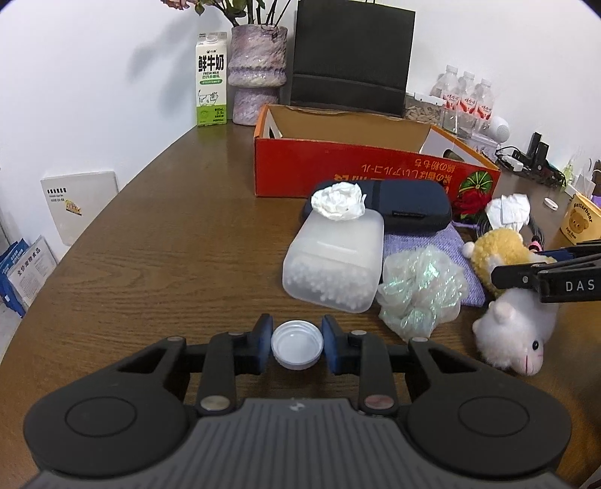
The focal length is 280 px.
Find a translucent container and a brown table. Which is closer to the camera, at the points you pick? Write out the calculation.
Translucent container: at (334, 263), depth ≈ 18.0 cm
Brown table: at (169, 263), depth ≈ 22.6 cm
Compare the depths: 18.0 < 22.6
Closer to the camera: translucent container
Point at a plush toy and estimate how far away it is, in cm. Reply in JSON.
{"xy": [514, 330], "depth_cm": 14.0}
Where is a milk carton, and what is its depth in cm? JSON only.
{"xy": [211, 79], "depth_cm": 53.5}
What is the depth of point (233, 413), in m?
0.06
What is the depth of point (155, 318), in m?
0.18
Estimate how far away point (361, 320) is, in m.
0.19
